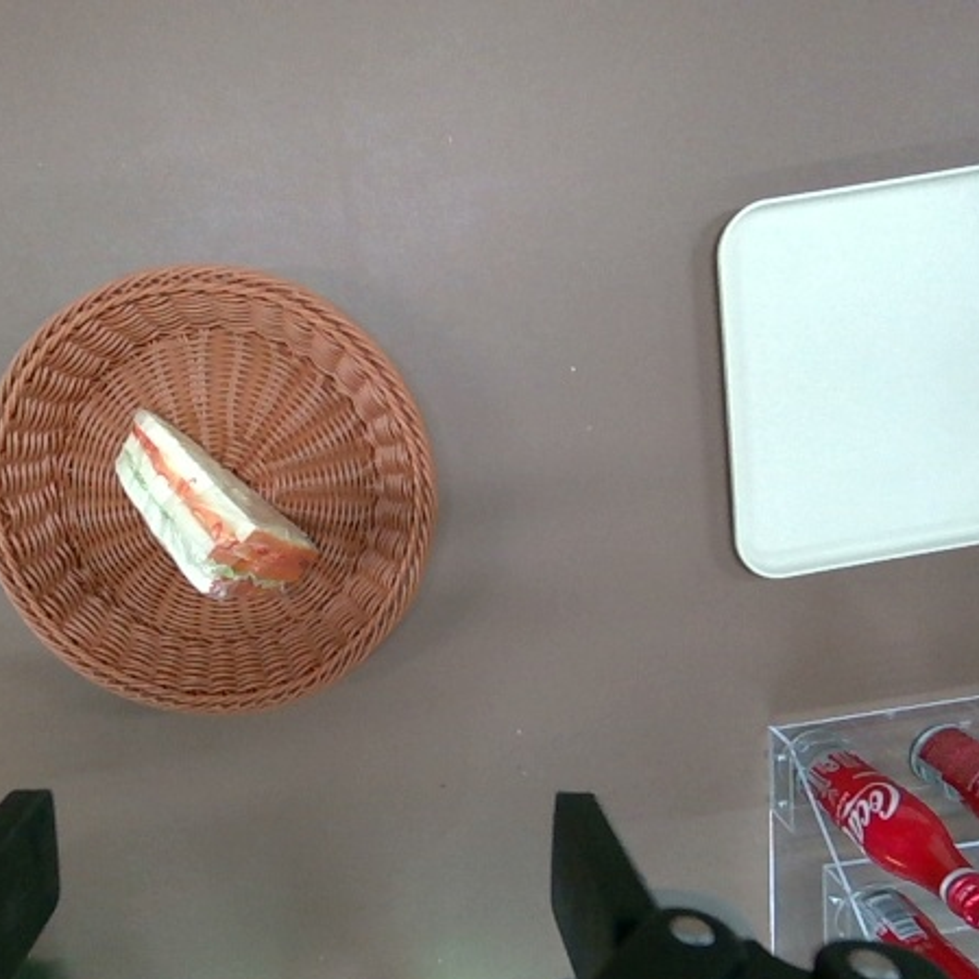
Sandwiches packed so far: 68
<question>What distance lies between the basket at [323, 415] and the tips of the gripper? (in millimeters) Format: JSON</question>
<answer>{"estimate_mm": 435}</answer>
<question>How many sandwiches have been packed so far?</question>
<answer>So far, 68 sandwiches have been packed.</answer>
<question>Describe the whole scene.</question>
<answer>A wrapped sandwich sits in a round brown wicker basket on a grey-brown surface. To the right are part of a pale tray and a clear container holding red Coca-Cola drinks. Dark gripper fingers show along the bottom edge.</answer>
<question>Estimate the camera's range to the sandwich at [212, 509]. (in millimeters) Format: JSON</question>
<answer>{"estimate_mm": 491}</answer>
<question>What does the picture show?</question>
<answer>It shows a tabletop seen from above, with a sandwich in a woven basket, a pale tray and red drinks in a clear holder.</answer>
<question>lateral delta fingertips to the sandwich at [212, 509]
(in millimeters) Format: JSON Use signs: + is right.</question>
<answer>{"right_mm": -80}</answer>
